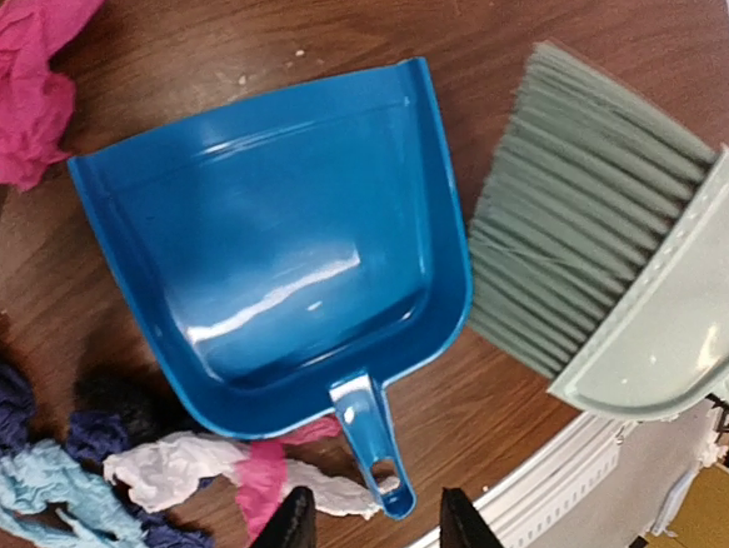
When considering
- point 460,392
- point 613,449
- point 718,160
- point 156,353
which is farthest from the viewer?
point 613,449

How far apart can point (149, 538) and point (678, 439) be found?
0.602 metres

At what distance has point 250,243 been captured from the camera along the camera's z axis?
14.2cm

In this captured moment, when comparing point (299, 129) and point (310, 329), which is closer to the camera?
point (299, 129)

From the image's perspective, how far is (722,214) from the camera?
87 mm

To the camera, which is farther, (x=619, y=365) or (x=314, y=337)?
(x=314, y=337)

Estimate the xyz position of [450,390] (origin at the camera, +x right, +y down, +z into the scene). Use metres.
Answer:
(0.044, 0.059, 0.206)

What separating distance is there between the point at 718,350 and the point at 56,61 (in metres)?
0.236

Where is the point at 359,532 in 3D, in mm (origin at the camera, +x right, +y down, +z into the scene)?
(-4, 149, 213)

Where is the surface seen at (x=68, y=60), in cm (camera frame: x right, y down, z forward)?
(-9.5, -6.9, 10.0)

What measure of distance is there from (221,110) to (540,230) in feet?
0.364

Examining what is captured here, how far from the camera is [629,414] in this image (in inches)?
5.37

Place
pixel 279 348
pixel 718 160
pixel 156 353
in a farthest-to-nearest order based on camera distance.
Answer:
pixel 279 348 > pixel 156 353 > pixel 718 160

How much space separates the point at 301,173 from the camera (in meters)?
0.143

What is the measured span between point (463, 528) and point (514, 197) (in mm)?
100

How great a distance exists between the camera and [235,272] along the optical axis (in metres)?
0.143

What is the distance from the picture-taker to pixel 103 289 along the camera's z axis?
12.6 cm

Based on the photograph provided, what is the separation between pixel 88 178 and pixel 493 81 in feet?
0.526

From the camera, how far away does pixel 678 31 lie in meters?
0.215

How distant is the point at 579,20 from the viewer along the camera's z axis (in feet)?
0.576

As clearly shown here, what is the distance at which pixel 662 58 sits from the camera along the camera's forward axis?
21.2cm

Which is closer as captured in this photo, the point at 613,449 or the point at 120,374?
the point at 120,374

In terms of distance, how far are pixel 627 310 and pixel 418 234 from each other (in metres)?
0.085
